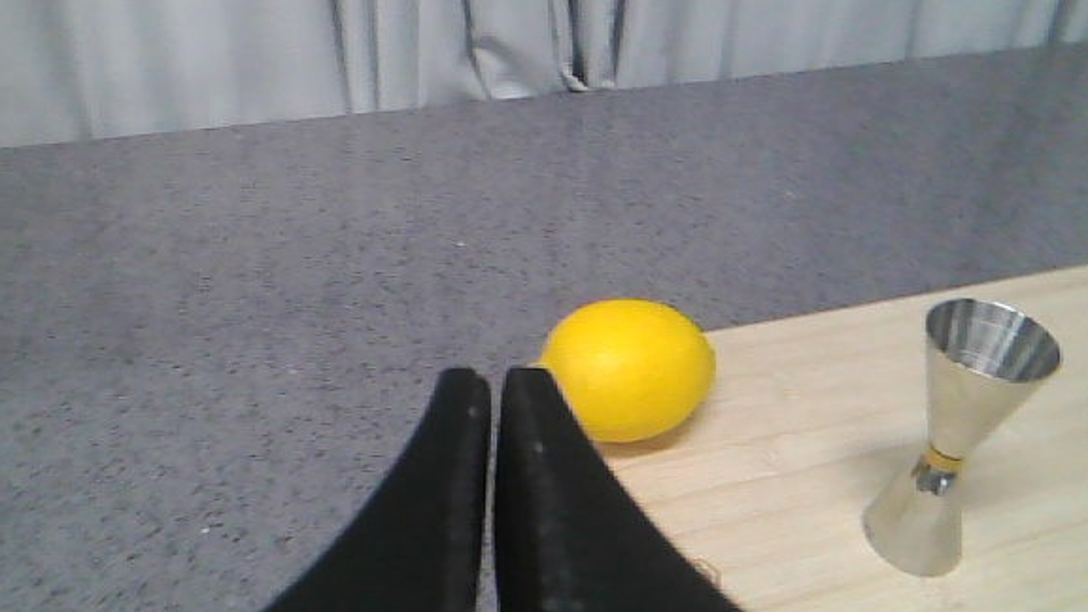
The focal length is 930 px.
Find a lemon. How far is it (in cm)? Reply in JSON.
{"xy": [629, 359], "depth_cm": 42.0}
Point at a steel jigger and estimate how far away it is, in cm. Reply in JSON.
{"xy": [990, 354], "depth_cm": 36.2}
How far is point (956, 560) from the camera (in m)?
0.399
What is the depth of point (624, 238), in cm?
62.8
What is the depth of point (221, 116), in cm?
74.7
